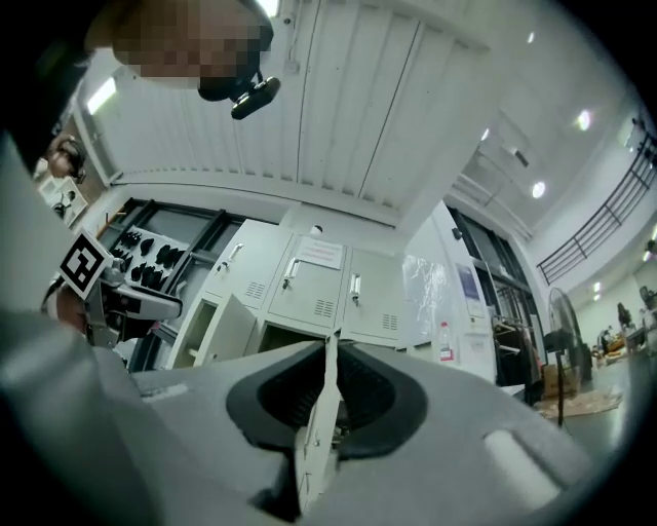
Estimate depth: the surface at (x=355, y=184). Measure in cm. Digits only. 157.7
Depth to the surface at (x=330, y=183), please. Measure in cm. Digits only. 162.0
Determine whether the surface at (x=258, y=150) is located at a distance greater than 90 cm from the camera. yes
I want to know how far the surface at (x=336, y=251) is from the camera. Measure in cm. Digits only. 77.4
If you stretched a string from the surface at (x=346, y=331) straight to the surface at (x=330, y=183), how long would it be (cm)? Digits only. 156.9
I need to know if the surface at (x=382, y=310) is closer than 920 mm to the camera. yes
